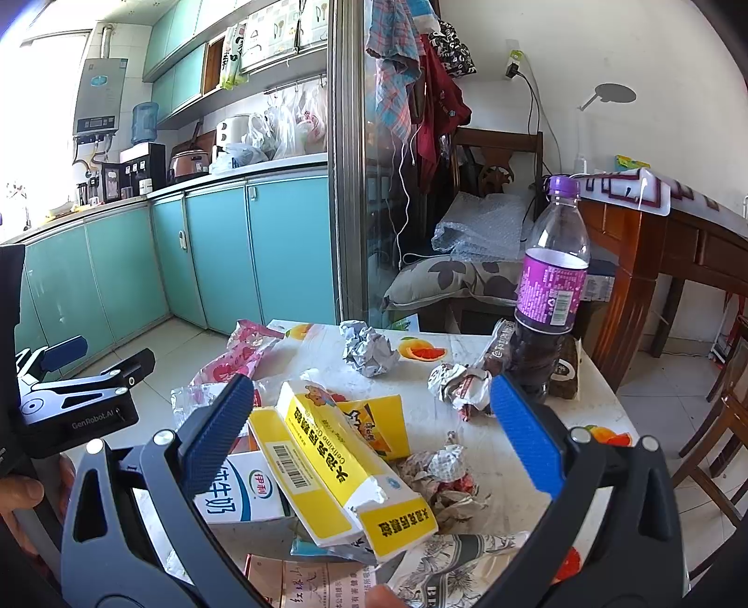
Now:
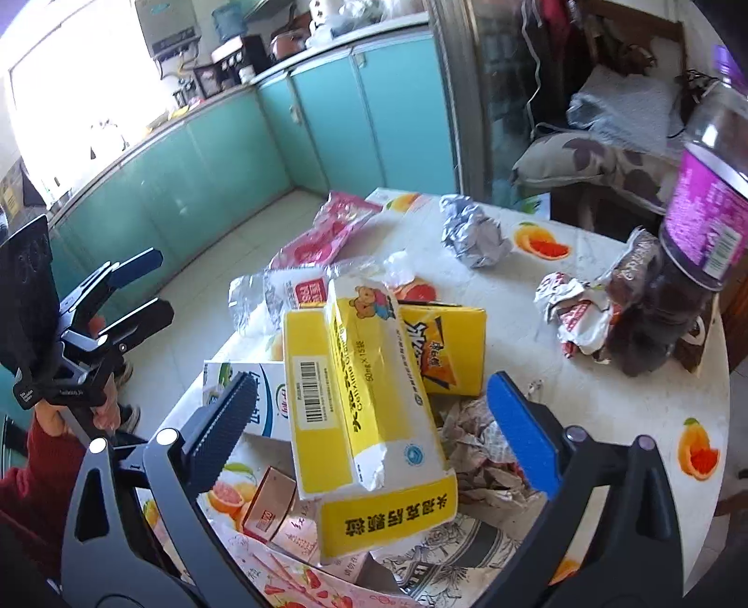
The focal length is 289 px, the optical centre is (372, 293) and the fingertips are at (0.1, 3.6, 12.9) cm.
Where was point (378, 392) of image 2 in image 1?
[351, 448]
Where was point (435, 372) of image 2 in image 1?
[372, 445]
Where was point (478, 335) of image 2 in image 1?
[398, 413]
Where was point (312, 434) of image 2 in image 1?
[303, 496]
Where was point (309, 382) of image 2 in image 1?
[285, 460]
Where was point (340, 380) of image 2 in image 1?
[310, 454]
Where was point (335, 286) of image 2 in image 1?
[290, 386]
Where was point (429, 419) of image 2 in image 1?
[389, 466]
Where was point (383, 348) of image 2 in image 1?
[340, 423]
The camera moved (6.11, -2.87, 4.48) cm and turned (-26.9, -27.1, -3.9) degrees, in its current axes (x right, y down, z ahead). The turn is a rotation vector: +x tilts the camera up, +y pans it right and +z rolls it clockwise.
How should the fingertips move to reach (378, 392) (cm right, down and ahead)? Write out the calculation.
In image 1: (351, 448)
Lens distortion: noticeable, but triangulation still works here
Without the rotation = (351, 448) rotated by (26.9, 27.1, 3.9) degrees = (485, 306)
Disparity in x = 485 − 378 = 107 px
Pixels from centre = 485 − 372 = 113 px
Depth = (focal length × move right − pixels from centre × move ahead) / disparity = (289 × 6.11 − 113 × 4.48) / 107 = (1765.79 − 506.24) / 107 = 1259.55 / 107 = 11.8 cm
Right of the camera ≈ 0.2 cm
Down from the camera ≈ 4.3 cm
From the fingertips = (right, down, depth) − fingertips = (0.2, 4.3, 11.8) − (0.1, 3.6, 12.9) = (0.1, 0.7, -1.1) cm
Between the fingers? yes
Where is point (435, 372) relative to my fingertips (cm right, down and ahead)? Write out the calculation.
In image 1: (372, 445)
Lens distortion: too large to triangulate
Depth by eye ≈ 17.7 cm
Right of the camera ≈ 4.0 cm
Down from the camera ≈ 5.0 cm
From the fingertips = (right, down, depth) − fingertips = (4.0, 5.0, 17.7) − (0.1, 3.6, 12.9) = (3.9, 1.4, 4.8) cm
Between the fingers? no
